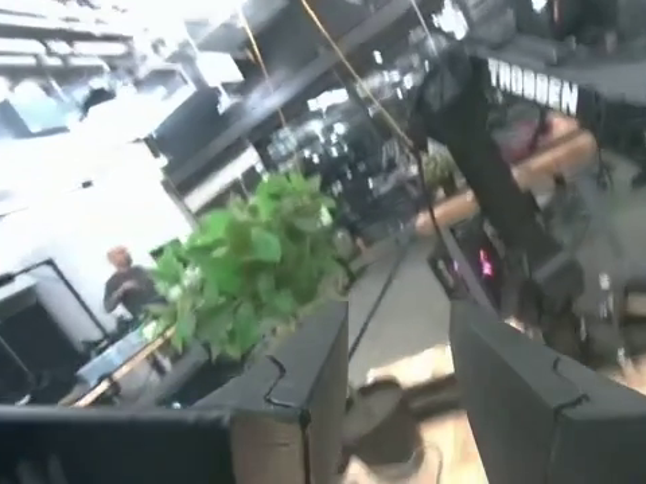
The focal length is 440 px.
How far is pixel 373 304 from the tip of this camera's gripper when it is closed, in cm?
397.5

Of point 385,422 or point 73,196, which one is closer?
point 385,422

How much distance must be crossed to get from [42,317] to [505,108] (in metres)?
4.341

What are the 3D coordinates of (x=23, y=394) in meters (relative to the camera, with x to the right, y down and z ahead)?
(-2.286, 1.174, 3.522)

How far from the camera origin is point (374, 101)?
14.934ft

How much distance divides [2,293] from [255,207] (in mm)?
4200

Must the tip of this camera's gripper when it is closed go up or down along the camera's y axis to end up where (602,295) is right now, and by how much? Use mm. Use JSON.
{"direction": "down", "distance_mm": 51}

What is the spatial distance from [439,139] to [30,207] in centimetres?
464.5

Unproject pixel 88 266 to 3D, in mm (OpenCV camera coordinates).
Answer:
(-2195, 236, 4290)

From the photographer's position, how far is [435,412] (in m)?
0.648

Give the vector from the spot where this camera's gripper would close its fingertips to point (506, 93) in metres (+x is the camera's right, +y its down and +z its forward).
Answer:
(0.142, -0.152, 0.264)

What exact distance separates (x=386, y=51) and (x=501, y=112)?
4.382 m

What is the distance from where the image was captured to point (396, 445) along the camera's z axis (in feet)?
1.762

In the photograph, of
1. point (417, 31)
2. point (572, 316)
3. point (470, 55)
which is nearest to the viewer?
point (470, 55)

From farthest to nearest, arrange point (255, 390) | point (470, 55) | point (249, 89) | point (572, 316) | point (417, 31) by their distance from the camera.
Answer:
point (249, 89) > point (417, 31) > point (572, 316) > point (470, 55) > point (255, 390)

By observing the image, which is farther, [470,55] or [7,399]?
[7,399]

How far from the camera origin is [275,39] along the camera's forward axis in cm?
457.5

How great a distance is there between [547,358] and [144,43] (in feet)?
14.906

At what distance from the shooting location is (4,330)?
142.78 inches

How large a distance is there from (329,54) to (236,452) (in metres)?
4.872

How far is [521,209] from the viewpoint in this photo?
1.595ft

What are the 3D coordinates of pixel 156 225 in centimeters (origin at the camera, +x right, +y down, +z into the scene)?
(-179.0, -18.1, 491.0)

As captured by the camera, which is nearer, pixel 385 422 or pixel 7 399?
pixel 385 422

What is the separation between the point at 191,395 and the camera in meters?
3.512

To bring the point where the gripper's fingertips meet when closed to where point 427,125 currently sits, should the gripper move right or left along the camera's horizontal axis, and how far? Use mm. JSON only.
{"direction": "right", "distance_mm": 93}

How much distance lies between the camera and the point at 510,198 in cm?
48.3

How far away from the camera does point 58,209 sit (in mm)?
4344
